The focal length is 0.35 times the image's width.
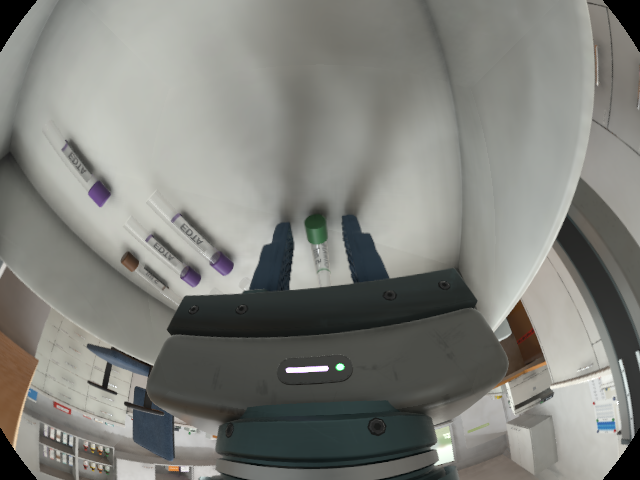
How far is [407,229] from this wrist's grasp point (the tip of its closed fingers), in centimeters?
7.7

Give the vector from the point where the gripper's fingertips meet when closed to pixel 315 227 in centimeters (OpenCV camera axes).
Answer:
(-0.1, -0.1, -1.3)

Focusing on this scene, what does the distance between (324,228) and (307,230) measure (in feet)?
0.039

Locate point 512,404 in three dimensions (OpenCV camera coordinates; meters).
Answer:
(1.761, 1.505, 1.084)

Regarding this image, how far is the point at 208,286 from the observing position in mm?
224

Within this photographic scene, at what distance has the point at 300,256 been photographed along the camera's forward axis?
0.195 metres

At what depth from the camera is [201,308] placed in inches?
2.87

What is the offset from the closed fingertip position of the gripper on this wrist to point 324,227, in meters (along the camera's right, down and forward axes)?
(0.005, -0.001, -0.010)

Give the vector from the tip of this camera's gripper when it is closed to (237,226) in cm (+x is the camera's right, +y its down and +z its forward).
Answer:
(-6.2, -0.3, 0.2)

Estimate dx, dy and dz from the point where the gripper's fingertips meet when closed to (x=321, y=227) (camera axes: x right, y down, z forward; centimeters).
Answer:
(0.3, -0.1, -1.2)

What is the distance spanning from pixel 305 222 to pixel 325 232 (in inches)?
0.62

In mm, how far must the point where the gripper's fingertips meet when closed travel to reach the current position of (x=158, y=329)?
259

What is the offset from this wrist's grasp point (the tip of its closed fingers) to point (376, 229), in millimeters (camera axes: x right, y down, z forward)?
(48, -1, 13)

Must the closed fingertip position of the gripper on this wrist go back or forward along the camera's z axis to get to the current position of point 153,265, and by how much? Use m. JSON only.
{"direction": "forward", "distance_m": 0.031}

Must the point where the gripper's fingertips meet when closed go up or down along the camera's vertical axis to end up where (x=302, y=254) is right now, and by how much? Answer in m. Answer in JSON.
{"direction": "down", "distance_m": 0.020}

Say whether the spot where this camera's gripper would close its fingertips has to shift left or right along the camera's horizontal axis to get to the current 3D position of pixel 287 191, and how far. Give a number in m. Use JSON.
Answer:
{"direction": "left", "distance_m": 0.020}

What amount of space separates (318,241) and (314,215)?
1.9cm

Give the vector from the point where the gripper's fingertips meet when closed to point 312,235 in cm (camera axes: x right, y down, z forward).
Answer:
(-0.3, 0.4, -0.8)

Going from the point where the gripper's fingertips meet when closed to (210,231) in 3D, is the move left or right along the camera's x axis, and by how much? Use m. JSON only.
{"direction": "left", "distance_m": 0.087}

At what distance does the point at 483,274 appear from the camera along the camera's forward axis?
15.5 cm
